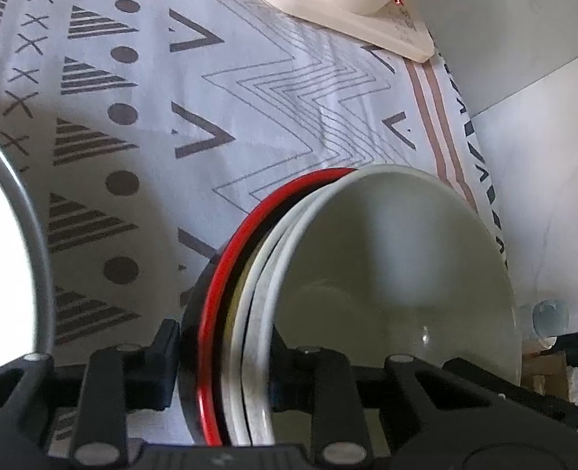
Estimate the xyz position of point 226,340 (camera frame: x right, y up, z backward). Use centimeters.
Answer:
(-1.8, -3.2, -12.4)

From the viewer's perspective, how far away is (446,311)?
21.2 cm

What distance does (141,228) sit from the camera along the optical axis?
8.23 inches

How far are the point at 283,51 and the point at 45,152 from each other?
197mm

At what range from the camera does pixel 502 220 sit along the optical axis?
95.3cm

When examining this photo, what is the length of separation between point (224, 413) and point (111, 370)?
0.05 metres

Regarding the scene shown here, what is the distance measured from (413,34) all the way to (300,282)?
32.5cm

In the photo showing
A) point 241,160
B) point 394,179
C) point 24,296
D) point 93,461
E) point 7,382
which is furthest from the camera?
point 241,160

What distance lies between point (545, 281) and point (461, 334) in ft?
2.70

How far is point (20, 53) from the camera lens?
192mm

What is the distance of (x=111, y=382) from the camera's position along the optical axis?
79mm

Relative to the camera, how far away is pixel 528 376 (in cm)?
112.1

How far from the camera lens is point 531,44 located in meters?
0.69

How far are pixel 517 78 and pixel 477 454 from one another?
3.267 ft

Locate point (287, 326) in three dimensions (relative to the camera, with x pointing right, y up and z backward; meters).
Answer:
(0.000, -0.042, -0.192)

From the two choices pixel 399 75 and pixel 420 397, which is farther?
pixel 399 75

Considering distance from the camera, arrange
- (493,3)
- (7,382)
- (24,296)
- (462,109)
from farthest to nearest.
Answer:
(493,3), (462,109), (24,296), (7,382)

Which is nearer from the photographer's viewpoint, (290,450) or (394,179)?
(290,450)

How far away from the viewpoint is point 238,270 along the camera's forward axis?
138 mm

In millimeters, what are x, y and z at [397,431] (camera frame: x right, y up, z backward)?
(25, -42, -83)

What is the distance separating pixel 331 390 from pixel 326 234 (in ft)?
0.37

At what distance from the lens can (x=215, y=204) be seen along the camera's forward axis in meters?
0.24

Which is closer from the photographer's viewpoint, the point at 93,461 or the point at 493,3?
the point at 93,461
